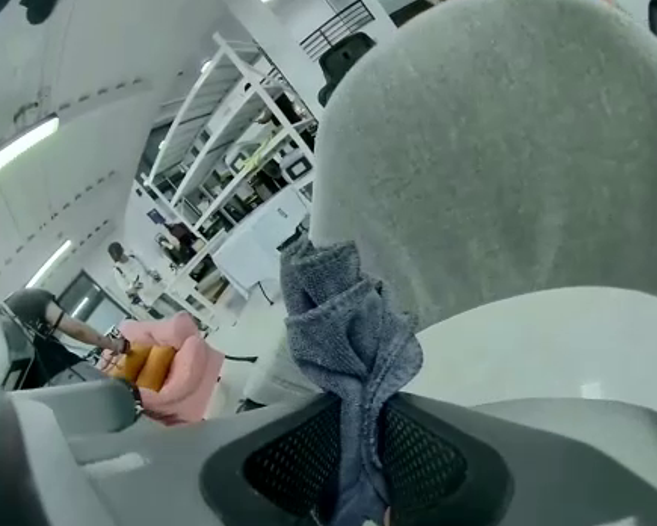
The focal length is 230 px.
**Question:** Depth-wise, pixel (340, 102) or pixel (348, 375): which comes first?
[1] pixel (340, 102)
[2] pixel (348, 375)
**Answer:** 2

**Question:** distance from camera to the cloth seen at (349, 333)?
[1] 97 millimeters
[2] 45 millimeters
**Answer:** 1

**Question:** Is pixel (536, 95) further away from the camera than pixel (280, 76)?
[1] No
[2] Yes
**Answer:** 1

**Question:** Pixel (296, 330) and the cloth seen at (349, 333): distance?
[1] 48 millimeters
[2] 25 millimeters
[3] 13 millimeters
**Answer:** 2

**Question:** By how much does the camera's distance to pixel (243, 275) exceed its distance to pixel (527, 120)?
[1] 1633 millimeters
[2] 942 millimeters
**Answer:** 1

**Question:** What's the camera depth reading for pixel (296, 330)?
[1] 103 millimeters
[2] 277 millimeters
[3] 169 millimeters
[4] 63 millimeters
**Answer:** 1

